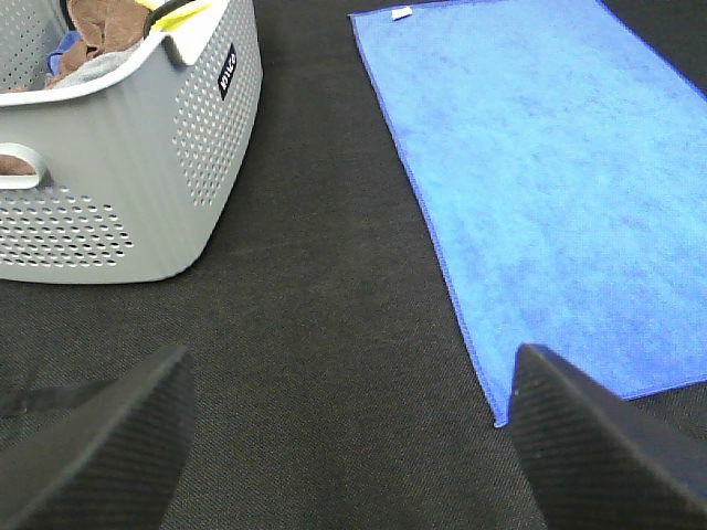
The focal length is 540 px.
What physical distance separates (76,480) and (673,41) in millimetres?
771

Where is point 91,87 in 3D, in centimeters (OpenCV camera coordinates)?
(-14.9, -8.8, 31.5)

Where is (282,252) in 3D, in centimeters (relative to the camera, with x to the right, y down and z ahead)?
(-5.9, 1.0, 46.5)

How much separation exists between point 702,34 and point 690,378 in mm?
488

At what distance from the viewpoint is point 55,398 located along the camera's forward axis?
0.385 metres

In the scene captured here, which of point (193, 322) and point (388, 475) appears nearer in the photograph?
point (388, 475)

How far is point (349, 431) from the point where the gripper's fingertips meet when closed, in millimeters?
260

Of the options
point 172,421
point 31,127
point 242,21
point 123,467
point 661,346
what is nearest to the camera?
point 123,467

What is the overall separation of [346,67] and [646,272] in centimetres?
39.3

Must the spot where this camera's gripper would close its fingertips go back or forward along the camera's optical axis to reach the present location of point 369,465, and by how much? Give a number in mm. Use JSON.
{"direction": "forward", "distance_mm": 228}

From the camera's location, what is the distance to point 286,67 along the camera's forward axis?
2.136 feet

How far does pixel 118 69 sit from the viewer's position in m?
0.329

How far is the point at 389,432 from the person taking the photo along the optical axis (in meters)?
0.362

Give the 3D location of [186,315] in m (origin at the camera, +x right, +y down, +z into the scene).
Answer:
(-0.129, 0.058, 0.427)

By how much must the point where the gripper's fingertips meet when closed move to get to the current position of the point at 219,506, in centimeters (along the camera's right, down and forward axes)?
(-8.1, 13.0, 21.4)

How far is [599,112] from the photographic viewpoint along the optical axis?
57.5 cm

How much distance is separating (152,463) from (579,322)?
37.6 cm

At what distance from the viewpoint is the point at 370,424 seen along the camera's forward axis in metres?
0.366

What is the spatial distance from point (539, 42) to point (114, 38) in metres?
0.482

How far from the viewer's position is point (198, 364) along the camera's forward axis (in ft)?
1.307

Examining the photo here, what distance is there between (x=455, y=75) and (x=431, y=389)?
39.0 centimetres

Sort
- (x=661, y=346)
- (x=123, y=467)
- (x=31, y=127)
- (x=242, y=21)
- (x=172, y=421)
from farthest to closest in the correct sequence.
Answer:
(x=242, y=21)
(x=661, y=346)
(x=31, y=127)
(x=172, y=421)
(x=123, y=467)

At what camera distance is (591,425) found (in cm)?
8.7

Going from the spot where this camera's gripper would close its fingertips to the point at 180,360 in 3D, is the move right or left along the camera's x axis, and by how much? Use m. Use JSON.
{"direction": "left", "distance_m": 0.034}

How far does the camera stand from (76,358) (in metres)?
0.406

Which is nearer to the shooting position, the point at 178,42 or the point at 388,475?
the point at 388,475
